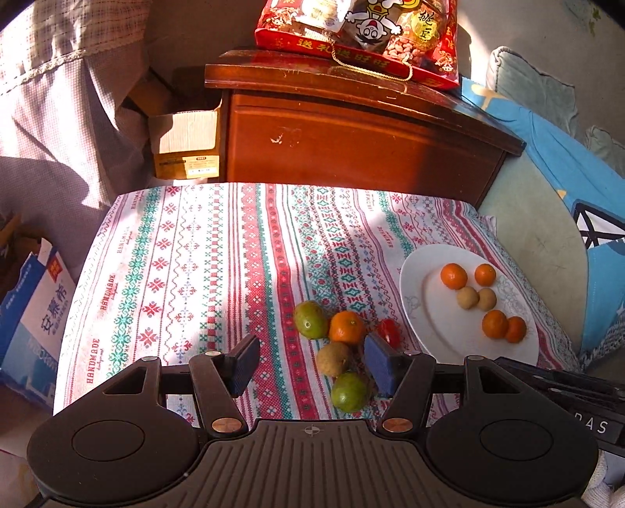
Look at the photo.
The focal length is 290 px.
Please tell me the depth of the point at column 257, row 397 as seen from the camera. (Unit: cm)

20.3 cm.

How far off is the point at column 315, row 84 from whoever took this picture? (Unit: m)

0.285 m.

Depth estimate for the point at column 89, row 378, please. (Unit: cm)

17.1 cm.

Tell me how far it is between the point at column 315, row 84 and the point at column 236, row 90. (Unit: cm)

9.4 cm.

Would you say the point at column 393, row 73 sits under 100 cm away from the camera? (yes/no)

Yes.

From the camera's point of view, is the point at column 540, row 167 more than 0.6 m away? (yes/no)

No.

